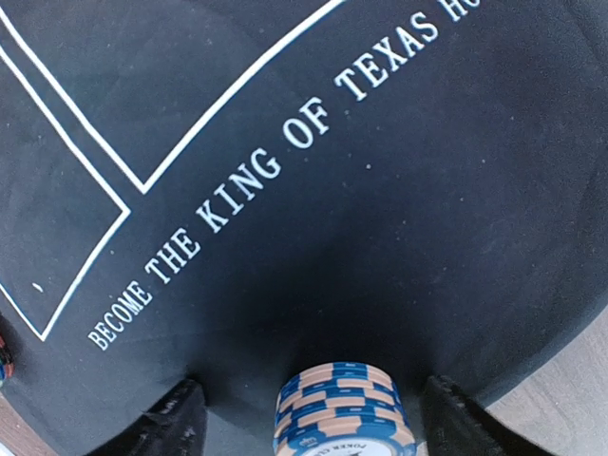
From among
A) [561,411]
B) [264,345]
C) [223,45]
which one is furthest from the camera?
[561,411]

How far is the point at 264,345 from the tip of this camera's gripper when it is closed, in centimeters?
2.7

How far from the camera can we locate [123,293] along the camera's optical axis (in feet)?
0.259

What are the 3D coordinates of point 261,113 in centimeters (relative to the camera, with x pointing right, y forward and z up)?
(-1.0, 6.6, 2.4)

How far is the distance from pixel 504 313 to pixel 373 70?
0.258 feet

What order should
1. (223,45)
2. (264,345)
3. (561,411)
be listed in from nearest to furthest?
(223,45), (264,345), (561,411)

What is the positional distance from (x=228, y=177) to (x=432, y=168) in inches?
1.84

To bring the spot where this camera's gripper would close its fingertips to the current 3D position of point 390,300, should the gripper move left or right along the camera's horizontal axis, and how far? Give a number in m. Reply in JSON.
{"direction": "right", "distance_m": 0.020}

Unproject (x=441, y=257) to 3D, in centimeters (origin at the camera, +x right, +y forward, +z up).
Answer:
(3.4, 7.7, -0.8)

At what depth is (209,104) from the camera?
0.214ft

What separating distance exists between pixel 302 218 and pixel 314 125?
0.82 inches

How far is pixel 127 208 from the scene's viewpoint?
0.072m

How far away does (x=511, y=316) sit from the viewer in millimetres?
84

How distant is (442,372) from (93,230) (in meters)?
0.111

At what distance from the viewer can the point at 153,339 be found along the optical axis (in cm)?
8.4

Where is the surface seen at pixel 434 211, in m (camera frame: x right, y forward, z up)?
(0.030, 0.074, 0.003)

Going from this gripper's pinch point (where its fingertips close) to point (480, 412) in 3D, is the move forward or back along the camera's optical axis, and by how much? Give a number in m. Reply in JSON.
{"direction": "back", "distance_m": 0.028}

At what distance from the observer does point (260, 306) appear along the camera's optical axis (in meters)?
0.080

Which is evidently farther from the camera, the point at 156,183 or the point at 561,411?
the point at 561,411

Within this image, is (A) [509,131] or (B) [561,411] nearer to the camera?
(A) [509,131]

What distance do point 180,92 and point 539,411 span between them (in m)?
0.187

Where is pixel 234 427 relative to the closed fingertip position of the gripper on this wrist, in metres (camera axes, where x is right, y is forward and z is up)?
(-0.027, 0.003, -0.016)

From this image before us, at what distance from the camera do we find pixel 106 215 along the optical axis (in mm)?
72

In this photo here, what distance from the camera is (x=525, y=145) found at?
0.069 metres

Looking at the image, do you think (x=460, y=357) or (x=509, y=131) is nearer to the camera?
(x=509, y=131)

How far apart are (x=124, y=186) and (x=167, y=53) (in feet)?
0.109

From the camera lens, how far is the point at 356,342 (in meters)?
0.085
